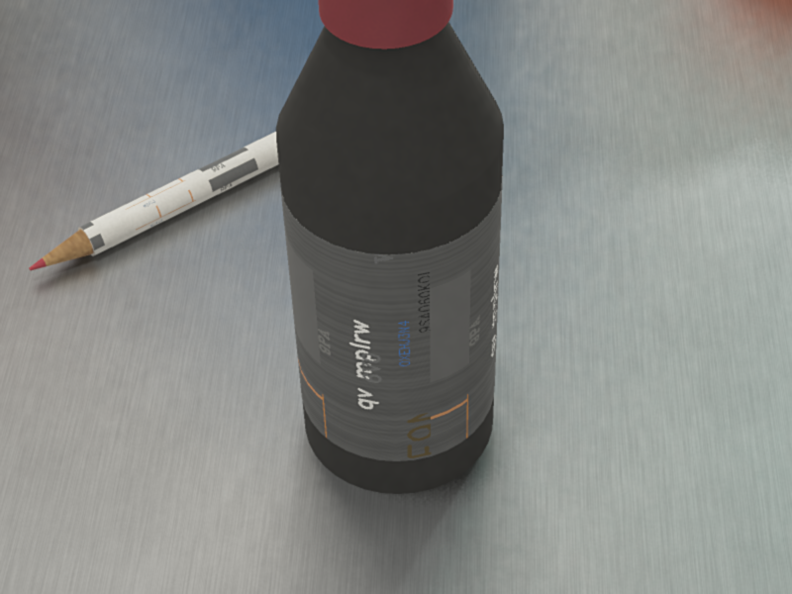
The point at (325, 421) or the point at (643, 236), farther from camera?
the point at (643, 236)
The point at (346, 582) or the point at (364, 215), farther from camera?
the point at (346, 582)
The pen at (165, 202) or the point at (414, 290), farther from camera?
the pen at (165, 202)
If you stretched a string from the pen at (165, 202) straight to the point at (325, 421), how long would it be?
0.116 metres
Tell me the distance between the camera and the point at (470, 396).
0.424 metres
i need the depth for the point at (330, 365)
0.411 metres
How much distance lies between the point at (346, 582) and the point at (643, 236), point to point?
0.158 metres
